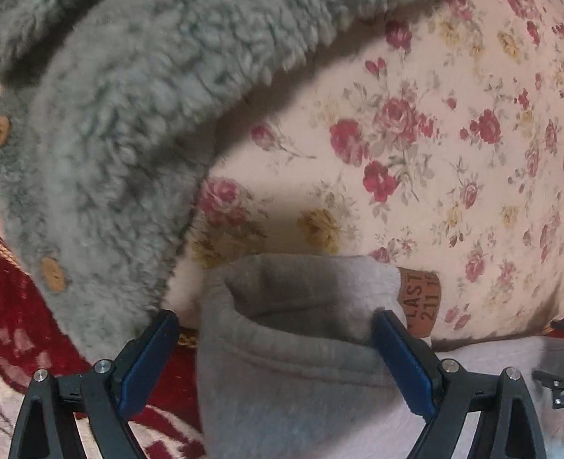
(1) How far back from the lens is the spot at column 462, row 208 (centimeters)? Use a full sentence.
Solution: The camera is separated from the spot at column 462, row 208 by 14.7 centimeters.
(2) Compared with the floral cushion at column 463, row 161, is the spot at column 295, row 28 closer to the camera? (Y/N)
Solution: Y
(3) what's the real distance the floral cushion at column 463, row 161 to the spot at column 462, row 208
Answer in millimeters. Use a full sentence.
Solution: The floral cushion at column 463, row 161 and the spot at column 462, row 208 sit about 34 millimeters from each other.
